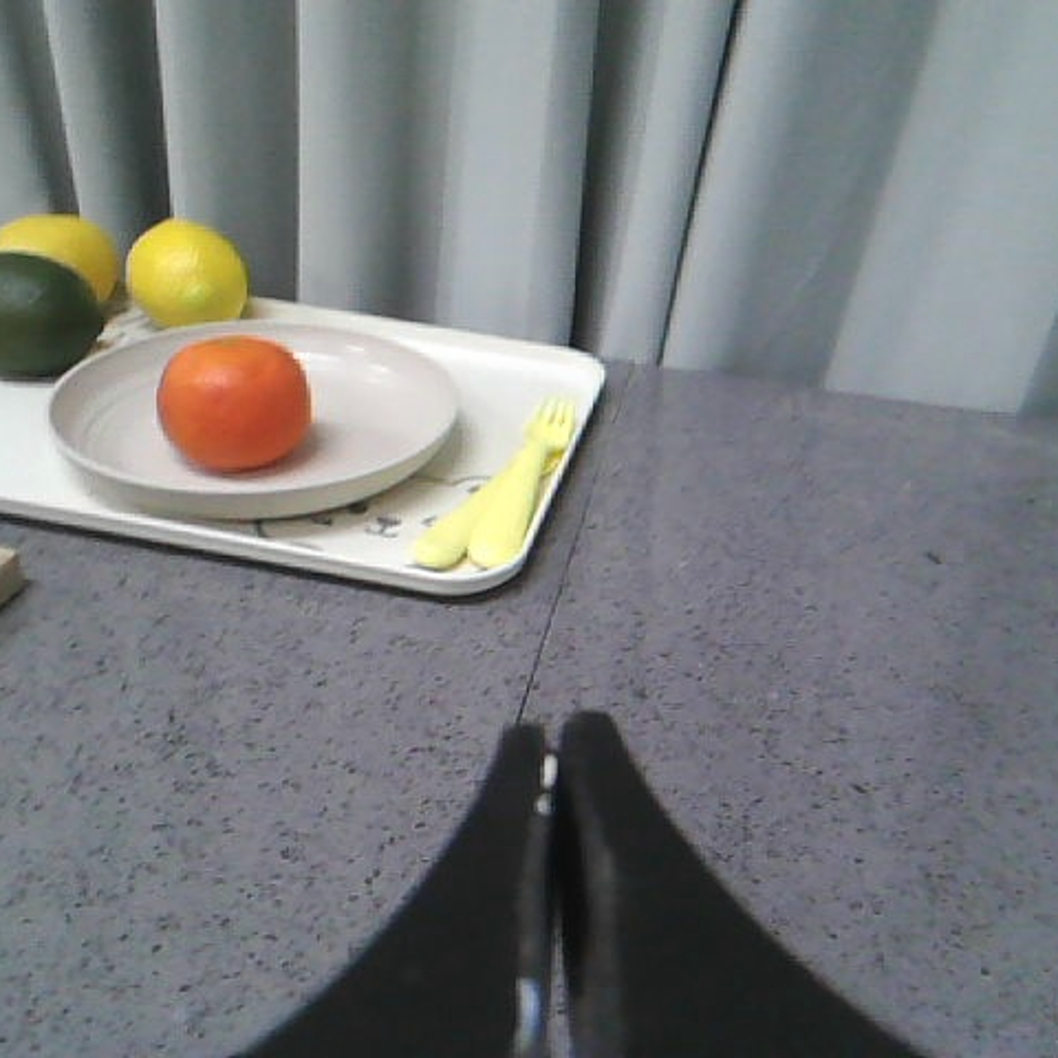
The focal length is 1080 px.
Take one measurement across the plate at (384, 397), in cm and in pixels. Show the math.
Real size ≈ 19.3 cm
Edges: (49, 419), (455, 419)
Apparent size = 455 − 49 = 406 px
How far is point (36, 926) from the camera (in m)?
0.305
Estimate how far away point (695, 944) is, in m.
0.072
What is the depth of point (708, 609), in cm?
46.6
